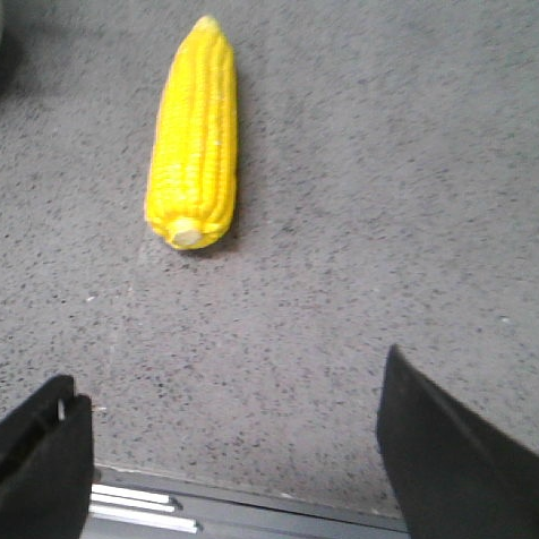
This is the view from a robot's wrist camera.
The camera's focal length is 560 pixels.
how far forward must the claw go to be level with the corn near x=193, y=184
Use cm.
Estimated 18.4cm.
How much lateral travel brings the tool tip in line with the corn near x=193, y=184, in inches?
0.7in to the left, more or less.
